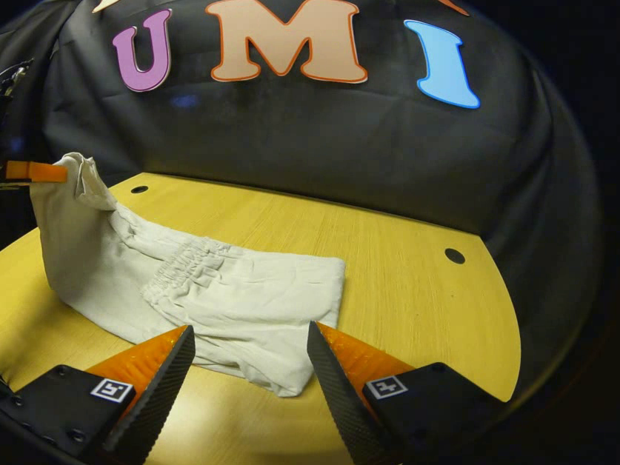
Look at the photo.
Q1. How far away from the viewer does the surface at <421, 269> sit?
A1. 42.5 centimetres, roughly.

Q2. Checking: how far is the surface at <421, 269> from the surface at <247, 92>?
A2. It comes to 56.5 centimetres.

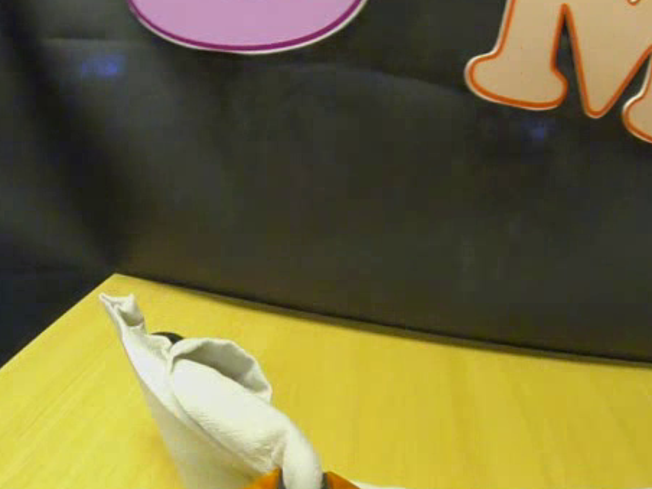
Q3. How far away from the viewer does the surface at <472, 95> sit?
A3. 42.4 centimetres, roughly.

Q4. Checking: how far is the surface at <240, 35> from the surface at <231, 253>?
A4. It comes to 27.4 centimetres.

